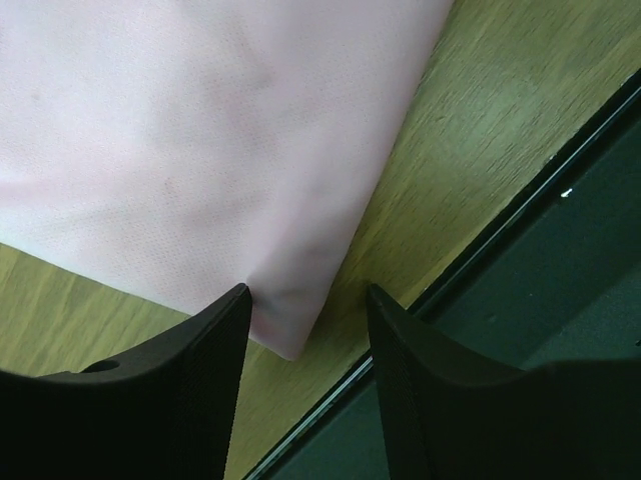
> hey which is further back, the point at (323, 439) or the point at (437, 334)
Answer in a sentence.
Of the point at (323, 439) and the point at (437, 334), the one farther from the camera is the point at (323, 439).
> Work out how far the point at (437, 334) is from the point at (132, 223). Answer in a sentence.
Between the point at (437, 334) and the point at (132, 223), the distance is 12.3 cm.
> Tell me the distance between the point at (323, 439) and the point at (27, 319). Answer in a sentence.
The point at (323, 439) and the point at (27, 319) are 14.2 cm apart.
